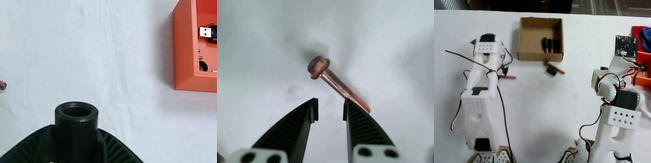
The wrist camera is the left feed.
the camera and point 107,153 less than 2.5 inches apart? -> Nope
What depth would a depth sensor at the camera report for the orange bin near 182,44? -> ~11.7 inches
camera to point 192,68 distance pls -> ~10.4 inches
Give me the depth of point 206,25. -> ~13.0 inches
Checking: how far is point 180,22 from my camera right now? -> ~12.1 inches
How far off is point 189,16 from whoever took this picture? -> ~11.3 inches
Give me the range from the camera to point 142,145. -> ~11.1 inches
